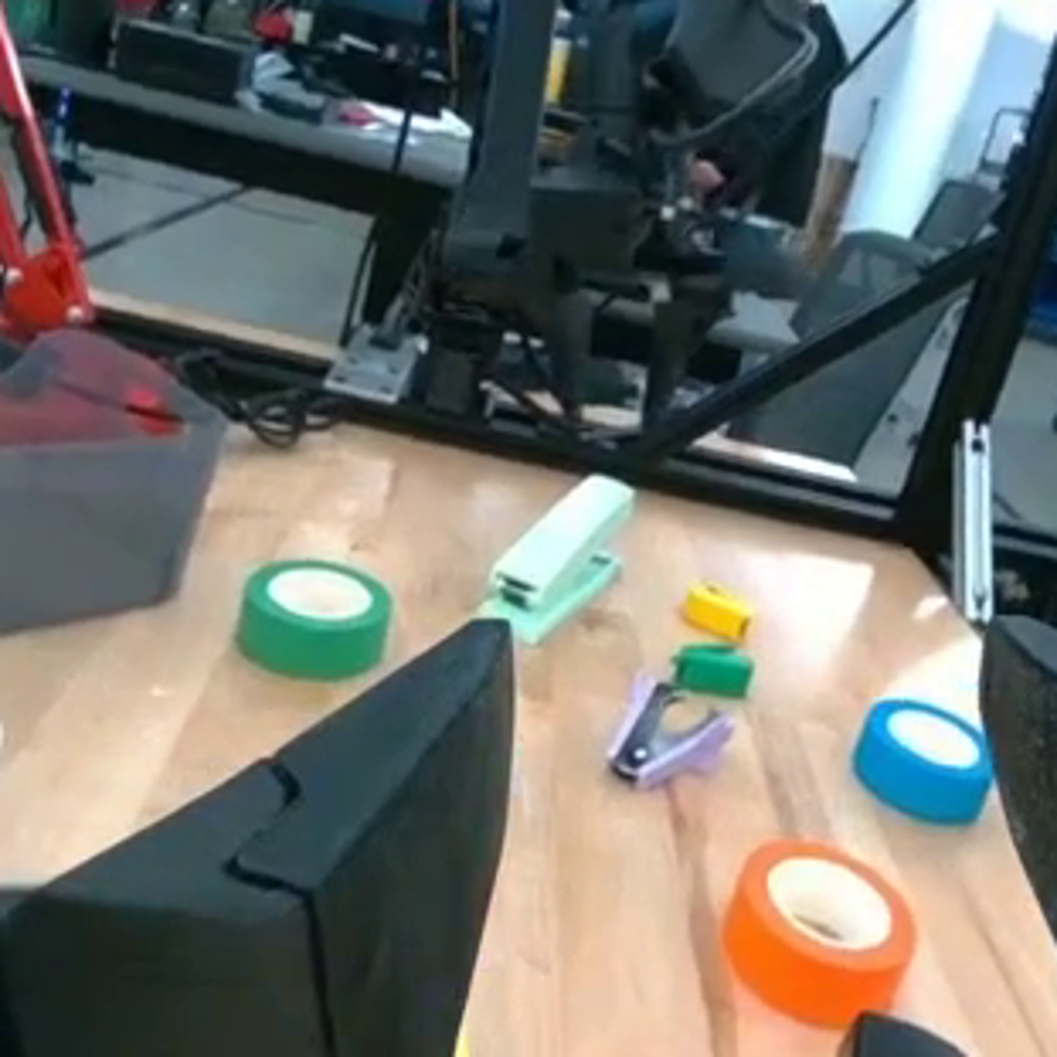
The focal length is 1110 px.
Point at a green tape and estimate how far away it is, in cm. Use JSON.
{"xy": [317, 603], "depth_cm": 46.7}
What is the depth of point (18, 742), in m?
0.373
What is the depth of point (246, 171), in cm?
104.8
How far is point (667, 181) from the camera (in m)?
0.518
